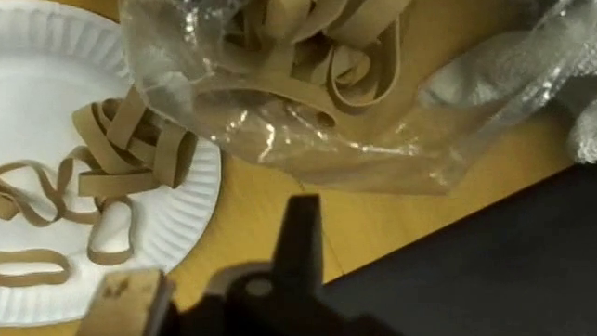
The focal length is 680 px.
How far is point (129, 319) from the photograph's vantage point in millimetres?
109

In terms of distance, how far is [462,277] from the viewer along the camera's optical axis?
0.54 metres

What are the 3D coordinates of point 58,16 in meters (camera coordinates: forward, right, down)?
(0.388, -0.129, -0.083)

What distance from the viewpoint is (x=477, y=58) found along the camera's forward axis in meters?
0.42

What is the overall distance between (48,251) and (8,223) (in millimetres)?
31

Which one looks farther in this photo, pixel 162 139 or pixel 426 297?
pixel 426 297

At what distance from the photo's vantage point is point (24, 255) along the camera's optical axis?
0.46 m

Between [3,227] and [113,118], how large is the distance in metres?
0.11

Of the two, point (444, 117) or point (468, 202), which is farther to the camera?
point (468, 202)

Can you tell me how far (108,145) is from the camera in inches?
16.30

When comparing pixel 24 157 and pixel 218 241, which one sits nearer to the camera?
pixel 24 157

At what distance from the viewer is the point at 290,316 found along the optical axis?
0.10 meters

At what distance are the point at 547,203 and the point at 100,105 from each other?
1.149ft

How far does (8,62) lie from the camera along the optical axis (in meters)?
0.40

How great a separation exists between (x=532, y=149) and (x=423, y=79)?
0.404ft

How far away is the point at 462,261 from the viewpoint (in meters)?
0.55

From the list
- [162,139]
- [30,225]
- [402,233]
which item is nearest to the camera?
[162,139]

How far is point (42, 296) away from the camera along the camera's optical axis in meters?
0.48

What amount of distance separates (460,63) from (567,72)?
115 millimetres

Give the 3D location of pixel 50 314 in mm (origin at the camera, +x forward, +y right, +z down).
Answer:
(488, -164, 98)

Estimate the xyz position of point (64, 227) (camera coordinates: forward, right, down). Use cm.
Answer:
(46.5, -14.9, 3.8)

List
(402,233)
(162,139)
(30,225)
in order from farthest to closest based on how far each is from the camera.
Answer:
(402,233) → (30,225) → (162,139)

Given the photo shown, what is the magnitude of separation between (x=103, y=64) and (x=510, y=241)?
0.34 metres
